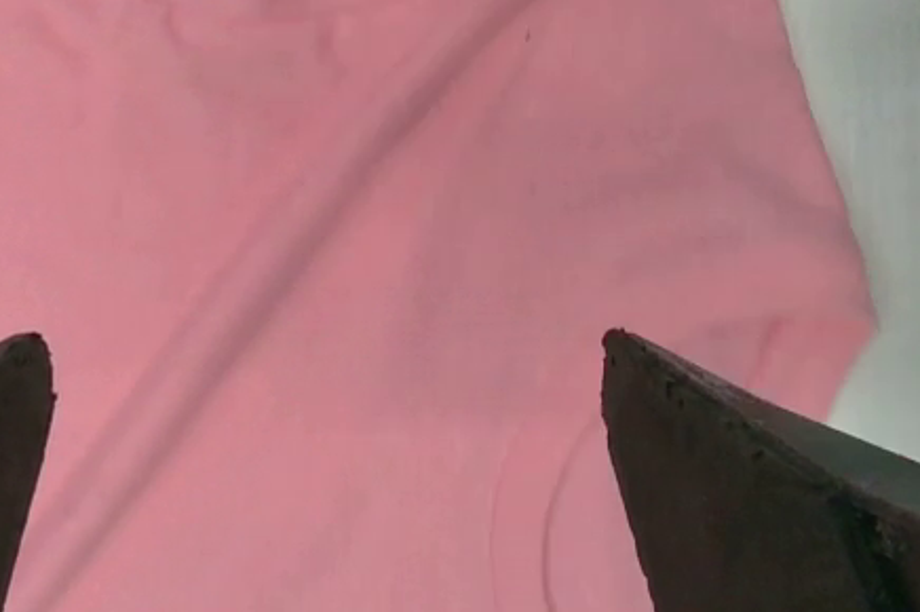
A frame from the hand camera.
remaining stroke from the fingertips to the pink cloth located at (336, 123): 4.6 inches.
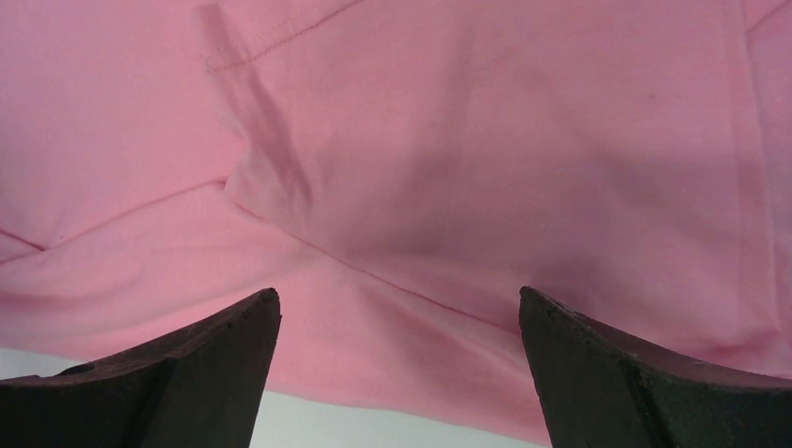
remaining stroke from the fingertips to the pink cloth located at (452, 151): 1.6 inches.
